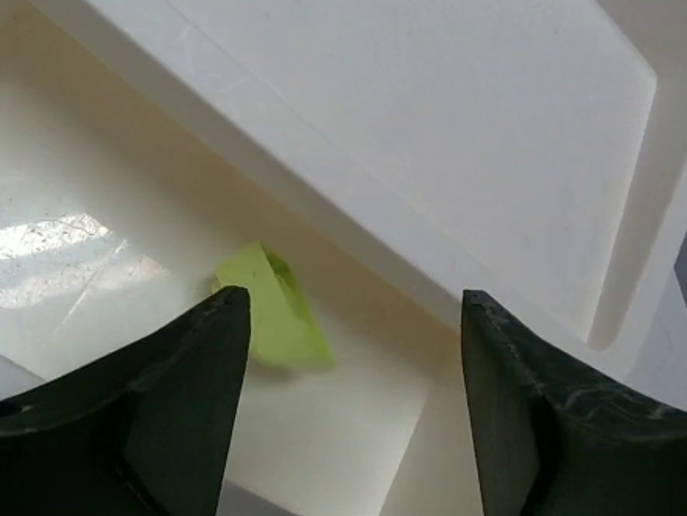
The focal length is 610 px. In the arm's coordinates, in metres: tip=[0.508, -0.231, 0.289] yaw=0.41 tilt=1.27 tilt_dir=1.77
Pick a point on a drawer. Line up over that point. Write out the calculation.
Drawer: pixel (63, 219)
Going straight down, the gripper lands at: (304, 317)
Offset right in the picture ≈ -0.056 m
Offset up in the picture ≈ 0.041 m
Picture right, in the arm's axes = (cos(yaw), sin(yaw)) = (cos(0.41), sin(0.41)) = (0.917, 0.399)
Picture up, in the arm's axes = (-sin(yaw), cos(yaw)) = (-0.399, 0.917)
Move = offset right * picture right + offset up * picture up = -0.056 * (0.917, 0.399) + 0.041 * (-0.399, 0.917) = (-0.068, 0.015) m
New position = tip + move = (0.508, -0.231) + (-0.068, 0.015) = (0.440, -0.216) m
Length of the move = sqrt((-0.068)^2 + 0.015^2) = 0.070 m
Already lined up (within 0.02 m)? 0.070 >= 0.02, so no
